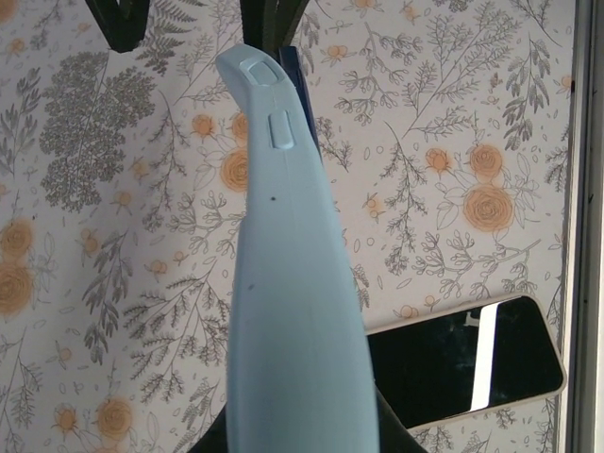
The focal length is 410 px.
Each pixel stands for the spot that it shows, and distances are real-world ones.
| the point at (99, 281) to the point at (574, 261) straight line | 38.0 centimeters |
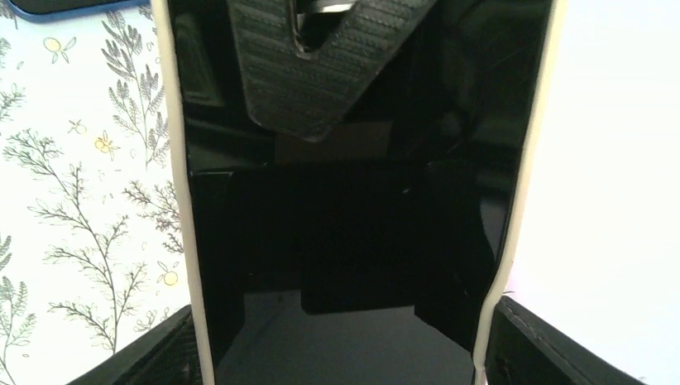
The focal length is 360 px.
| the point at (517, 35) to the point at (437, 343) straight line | 7.1 centimeters |
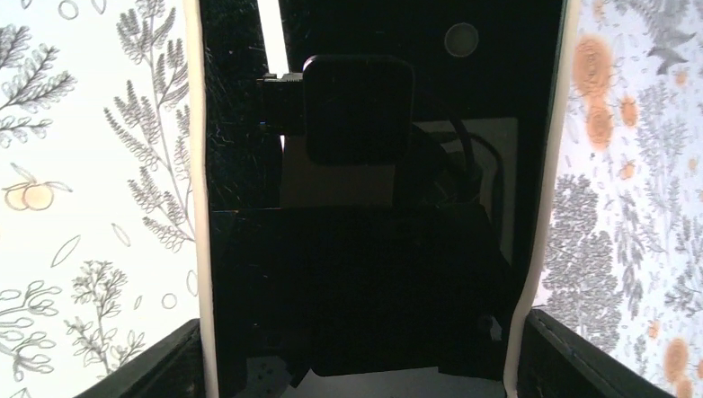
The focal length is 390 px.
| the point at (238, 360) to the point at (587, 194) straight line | 27.7 centimeters |
